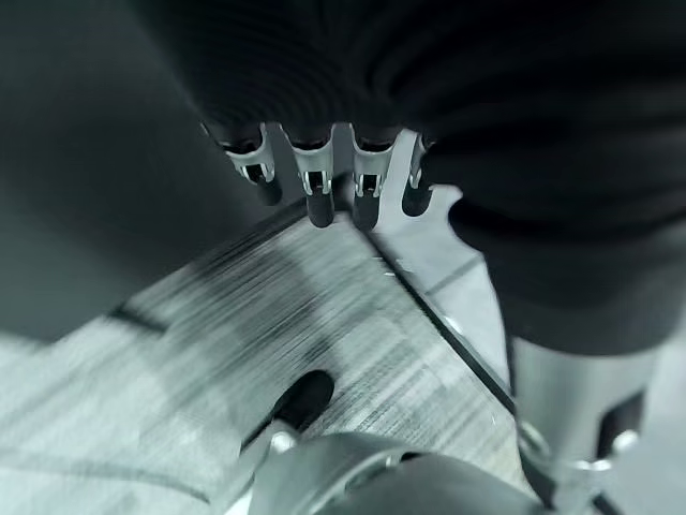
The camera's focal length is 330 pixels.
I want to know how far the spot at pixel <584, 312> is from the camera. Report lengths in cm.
7 centimeters from the camera.

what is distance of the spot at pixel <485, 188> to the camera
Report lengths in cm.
7 centimeters from the camera.

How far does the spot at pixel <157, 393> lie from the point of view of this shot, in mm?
Its depth is about 565 millimeters.

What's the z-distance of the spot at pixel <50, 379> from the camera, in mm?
About 543 millimeters from the camera.

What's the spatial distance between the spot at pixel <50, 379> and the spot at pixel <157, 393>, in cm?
I'd say 17 centimeters.

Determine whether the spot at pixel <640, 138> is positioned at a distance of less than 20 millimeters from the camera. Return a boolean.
false

